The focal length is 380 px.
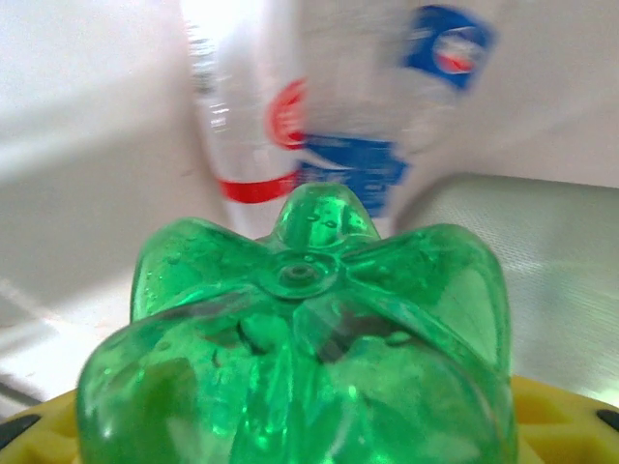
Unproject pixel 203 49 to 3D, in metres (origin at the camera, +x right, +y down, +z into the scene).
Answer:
(-0.051, -0.086, 0.180)

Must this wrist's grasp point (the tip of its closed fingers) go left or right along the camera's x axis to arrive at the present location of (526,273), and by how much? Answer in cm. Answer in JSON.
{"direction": "right", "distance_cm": 13.4}

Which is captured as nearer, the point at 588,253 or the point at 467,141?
the point at 588,253

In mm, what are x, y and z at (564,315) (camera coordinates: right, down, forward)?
(141, 47, 209)

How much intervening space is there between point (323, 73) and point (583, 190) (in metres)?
0.199

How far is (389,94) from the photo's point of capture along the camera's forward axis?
0.822ft

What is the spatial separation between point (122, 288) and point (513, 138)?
376 millimetres

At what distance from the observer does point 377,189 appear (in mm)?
223

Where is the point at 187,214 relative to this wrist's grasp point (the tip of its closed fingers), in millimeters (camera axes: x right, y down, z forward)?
(-75, -45, 135)

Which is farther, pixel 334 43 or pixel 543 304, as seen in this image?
pixel 334 43

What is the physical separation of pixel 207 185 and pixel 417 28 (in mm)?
169

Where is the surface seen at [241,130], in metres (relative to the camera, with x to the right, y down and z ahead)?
(-0.034, -0.050, 0.189)

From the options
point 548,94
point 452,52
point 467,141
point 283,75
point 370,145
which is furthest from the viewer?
point 548,94

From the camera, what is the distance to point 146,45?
192mm

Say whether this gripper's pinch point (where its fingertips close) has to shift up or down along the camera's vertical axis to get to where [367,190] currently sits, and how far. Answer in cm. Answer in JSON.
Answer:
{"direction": "up", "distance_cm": 5.8}

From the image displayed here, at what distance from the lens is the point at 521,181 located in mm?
309

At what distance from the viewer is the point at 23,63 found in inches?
6.68

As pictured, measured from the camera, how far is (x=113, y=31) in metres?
0.183

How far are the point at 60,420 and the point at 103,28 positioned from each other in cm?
18.5

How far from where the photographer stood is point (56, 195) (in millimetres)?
190

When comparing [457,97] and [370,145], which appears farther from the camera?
[457,97]

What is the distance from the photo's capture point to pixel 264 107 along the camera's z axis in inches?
7.28

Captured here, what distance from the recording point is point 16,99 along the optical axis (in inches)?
6.76

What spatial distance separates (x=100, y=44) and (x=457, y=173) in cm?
29.2

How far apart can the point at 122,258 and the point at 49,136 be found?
0.238 feet

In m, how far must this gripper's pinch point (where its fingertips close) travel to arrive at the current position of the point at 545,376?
0.177

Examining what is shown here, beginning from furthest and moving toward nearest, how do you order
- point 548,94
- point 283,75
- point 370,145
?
1. point 548,94
2. point 370,145
3. point 283,75
